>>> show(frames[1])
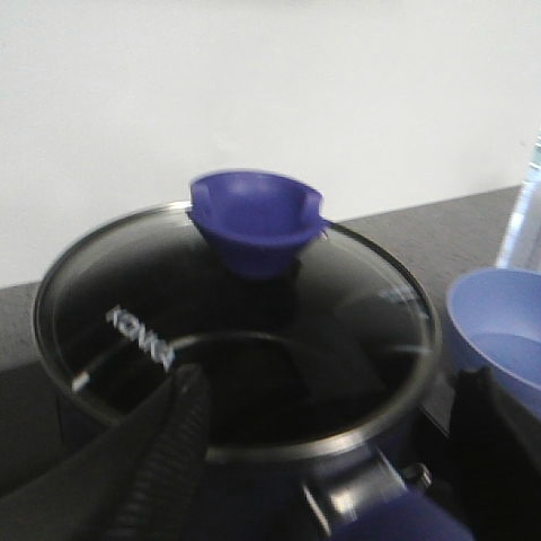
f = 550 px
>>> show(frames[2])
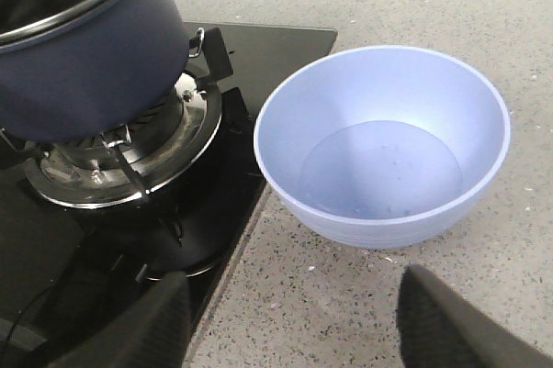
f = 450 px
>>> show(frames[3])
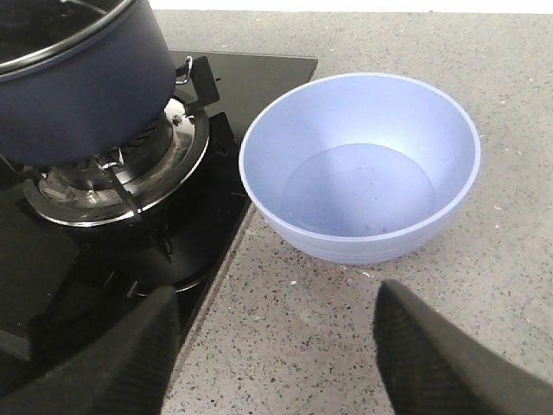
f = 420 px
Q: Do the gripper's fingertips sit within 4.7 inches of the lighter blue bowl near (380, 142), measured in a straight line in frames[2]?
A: No
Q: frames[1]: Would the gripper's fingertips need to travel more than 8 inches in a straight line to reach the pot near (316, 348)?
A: No
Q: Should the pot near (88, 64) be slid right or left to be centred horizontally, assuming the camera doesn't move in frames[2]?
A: Right
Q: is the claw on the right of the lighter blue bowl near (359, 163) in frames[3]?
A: No
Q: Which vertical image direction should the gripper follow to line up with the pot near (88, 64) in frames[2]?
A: Up
